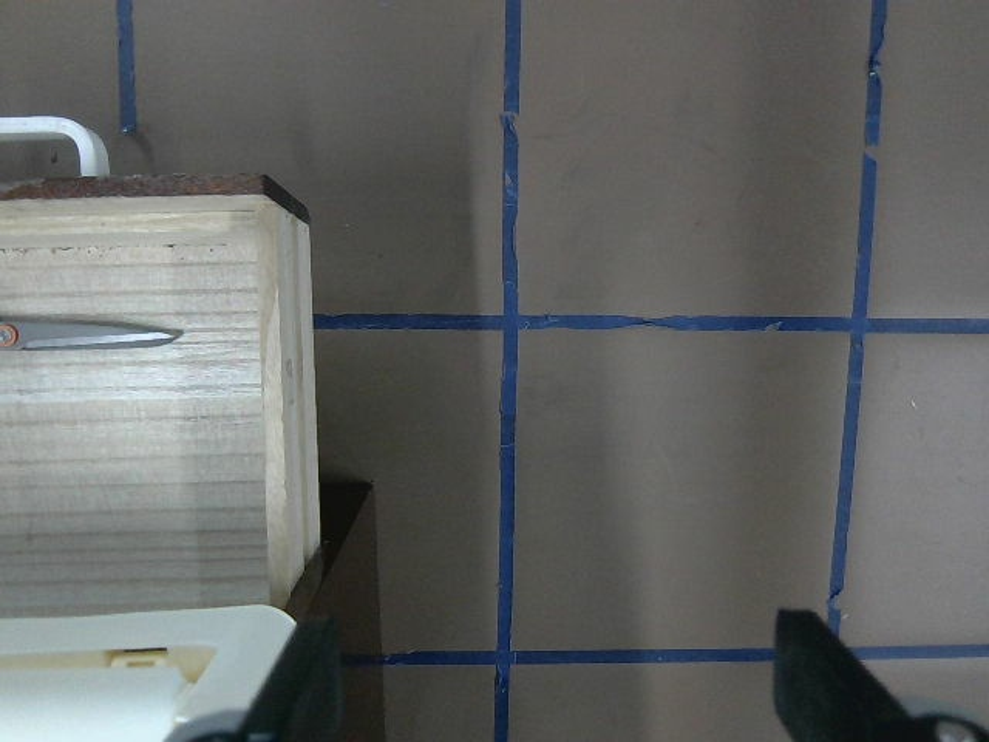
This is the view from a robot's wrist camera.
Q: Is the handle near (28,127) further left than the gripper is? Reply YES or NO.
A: YES
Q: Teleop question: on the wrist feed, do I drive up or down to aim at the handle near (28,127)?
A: Up
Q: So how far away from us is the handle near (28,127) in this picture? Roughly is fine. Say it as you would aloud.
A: Three hundred twenty-three millimetres
